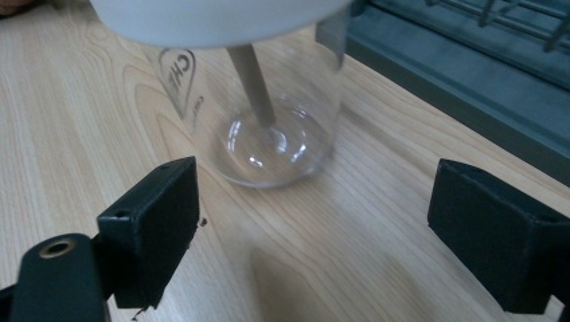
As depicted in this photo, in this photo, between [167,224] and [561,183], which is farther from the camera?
[561,183]

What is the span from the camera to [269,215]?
0.137m

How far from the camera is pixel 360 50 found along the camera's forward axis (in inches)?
7.41

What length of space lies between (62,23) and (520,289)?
363mm

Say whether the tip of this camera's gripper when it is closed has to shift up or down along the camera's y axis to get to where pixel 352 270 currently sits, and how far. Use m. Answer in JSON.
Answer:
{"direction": "down", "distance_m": 0.036}

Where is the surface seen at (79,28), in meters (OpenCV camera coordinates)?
(-0.182, -0.119, 0.259)

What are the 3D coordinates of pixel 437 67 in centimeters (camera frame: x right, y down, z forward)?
(8.6, -5.3, 16.2)

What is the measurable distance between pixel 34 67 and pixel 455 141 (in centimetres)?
30.3

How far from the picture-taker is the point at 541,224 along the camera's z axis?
6.0cm

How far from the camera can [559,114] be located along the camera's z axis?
0.133m

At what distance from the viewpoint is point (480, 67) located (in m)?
0.154

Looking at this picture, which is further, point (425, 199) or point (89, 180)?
point (89, 180)

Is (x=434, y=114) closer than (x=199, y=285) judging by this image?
No

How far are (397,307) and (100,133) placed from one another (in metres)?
0.186

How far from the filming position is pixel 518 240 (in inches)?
2.53

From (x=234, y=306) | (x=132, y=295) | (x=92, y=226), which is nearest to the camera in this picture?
(x=132, y=295)

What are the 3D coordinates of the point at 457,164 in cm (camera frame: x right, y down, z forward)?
(5.1, 0.1, 8.6)

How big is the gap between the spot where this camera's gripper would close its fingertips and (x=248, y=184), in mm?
42

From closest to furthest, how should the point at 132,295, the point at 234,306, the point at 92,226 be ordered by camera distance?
the point at 132,295 → the point at 234,306 → the point at 92,226

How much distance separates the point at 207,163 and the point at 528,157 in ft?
0.520

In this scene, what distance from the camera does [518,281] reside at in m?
0.065

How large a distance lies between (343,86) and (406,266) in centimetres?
11.1

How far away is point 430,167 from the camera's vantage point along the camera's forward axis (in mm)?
143

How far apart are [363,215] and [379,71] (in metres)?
0.100

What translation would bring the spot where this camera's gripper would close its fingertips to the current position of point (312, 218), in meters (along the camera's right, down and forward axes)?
(0.004, 0.018, 0.022)

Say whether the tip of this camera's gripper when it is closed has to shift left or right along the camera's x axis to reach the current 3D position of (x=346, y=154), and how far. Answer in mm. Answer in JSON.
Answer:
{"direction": "right", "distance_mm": 23}

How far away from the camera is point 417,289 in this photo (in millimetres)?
113
